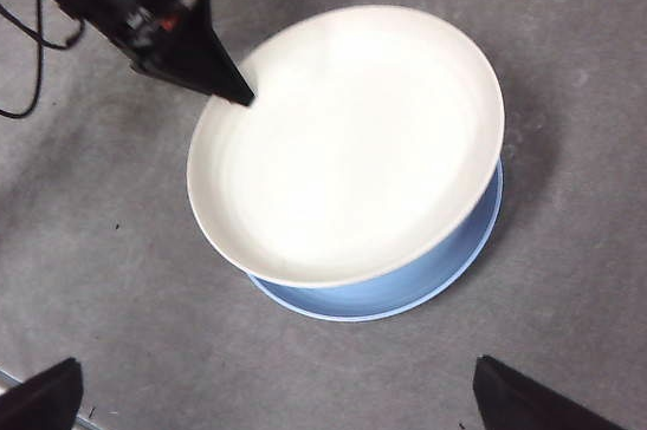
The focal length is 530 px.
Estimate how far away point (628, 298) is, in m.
0.324
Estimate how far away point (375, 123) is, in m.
0.365
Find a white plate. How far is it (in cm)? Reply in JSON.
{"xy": [351, 142], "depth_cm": 37.0}
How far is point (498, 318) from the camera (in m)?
0.345
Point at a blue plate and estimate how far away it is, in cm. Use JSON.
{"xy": [363, 301], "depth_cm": 36.6}
